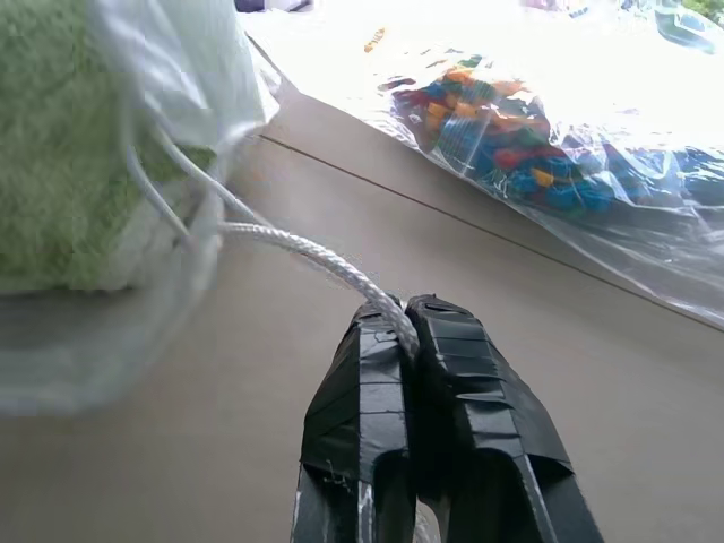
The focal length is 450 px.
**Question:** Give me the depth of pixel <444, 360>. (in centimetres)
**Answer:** 7

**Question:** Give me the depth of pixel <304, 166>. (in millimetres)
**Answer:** 256

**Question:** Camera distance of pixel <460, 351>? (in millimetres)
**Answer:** 69

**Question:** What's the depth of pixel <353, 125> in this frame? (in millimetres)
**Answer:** 290

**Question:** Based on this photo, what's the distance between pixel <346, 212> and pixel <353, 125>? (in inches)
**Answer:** 3

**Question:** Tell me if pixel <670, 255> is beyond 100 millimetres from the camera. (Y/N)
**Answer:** Y.

